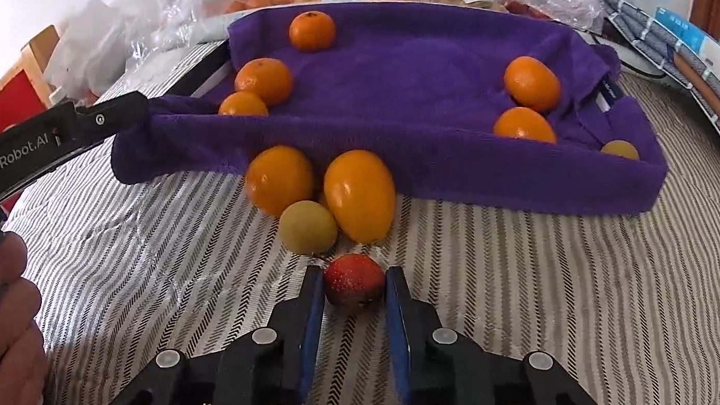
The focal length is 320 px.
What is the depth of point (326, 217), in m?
0.136
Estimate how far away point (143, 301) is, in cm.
13.1
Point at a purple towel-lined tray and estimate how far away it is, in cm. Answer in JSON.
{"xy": [406, 86], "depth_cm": 22.1}
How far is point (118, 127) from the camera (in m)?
0.123
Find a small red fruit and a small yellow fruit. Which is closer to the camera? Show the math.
Small red fruit: at (355, 280), depth ≈ 11.3 cm
Small yellow fruit: at (306, 224), depth ≈ 13.4 cm
Depths: 11.3 < 13.4
Answer: small red fruit
